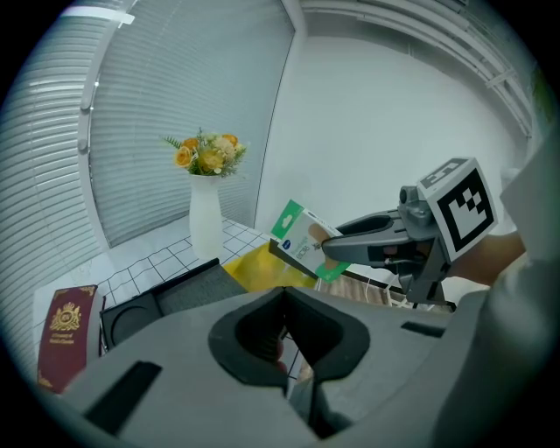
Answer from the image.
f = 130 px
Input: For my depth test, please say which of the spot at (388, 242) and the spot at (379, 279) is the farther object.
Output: the spot at (379, 279)
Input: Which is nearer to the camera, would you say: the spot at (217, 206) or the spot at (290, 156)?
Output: the spot at (217, 206)
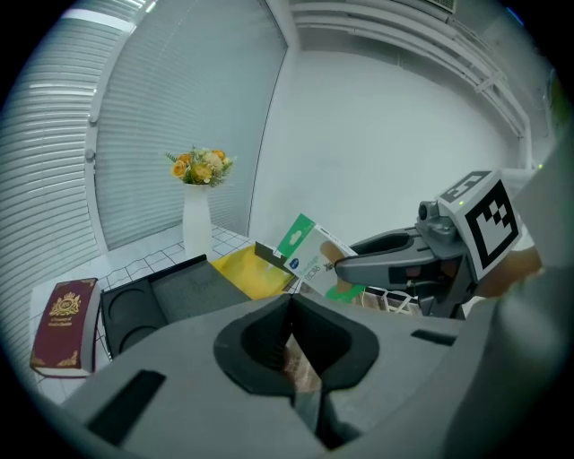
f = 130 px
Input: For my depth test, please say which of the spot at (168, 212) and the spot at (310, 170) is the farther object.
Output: the spot at (310, 170)
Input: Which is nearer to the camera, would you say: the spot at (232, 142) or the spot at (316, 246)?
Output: the spot at (316, 246)
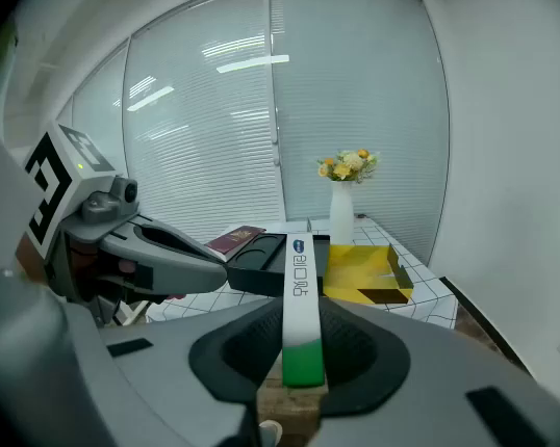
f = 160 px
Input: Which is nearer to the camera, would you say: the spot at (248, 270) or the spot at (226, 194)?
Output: the spot at (248, 270)
